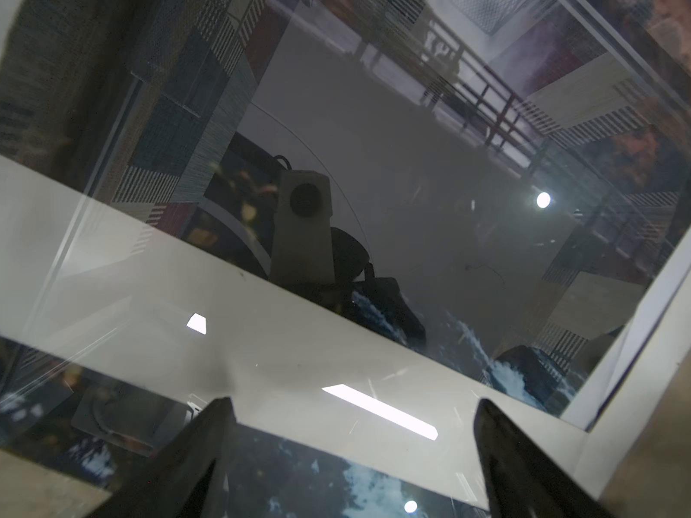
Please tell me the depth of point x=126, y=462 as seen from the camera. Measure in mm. 110 mm.
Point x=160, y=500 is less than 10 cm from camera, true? Yes.
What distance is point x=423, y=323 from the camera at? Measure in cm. 11.7 cm.
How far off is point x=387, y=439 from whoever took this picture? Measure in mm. 123 mm.
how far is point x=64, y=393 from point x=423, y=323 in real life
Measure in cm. 12.9 cm.
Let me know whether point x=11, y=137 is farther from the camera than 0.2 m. No.
